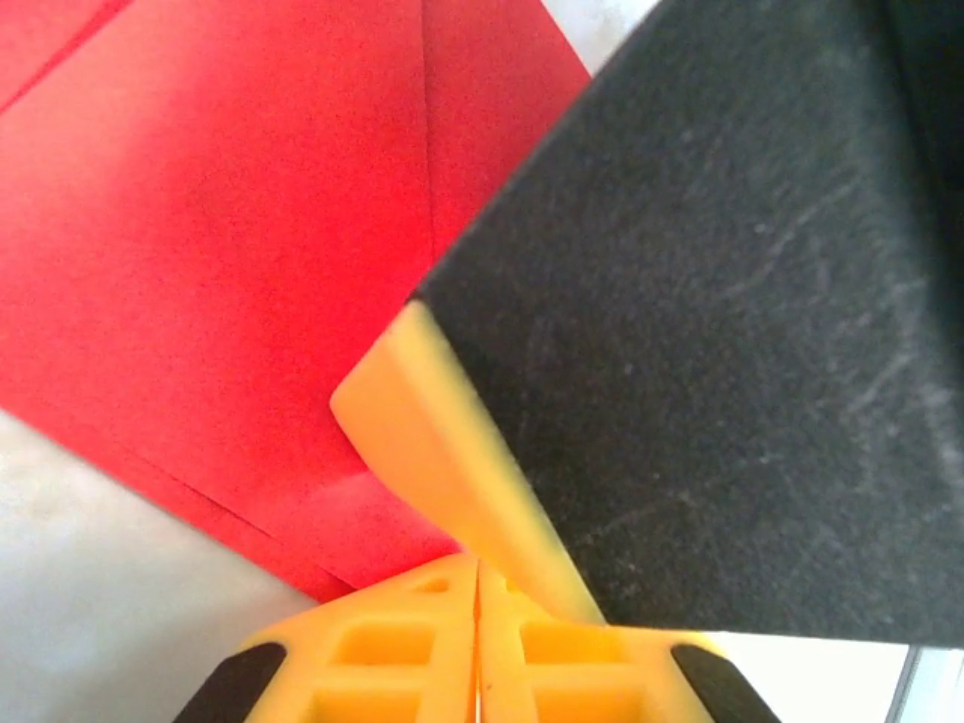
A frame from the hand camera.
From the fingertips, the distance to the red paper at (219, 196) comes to 67 mm.
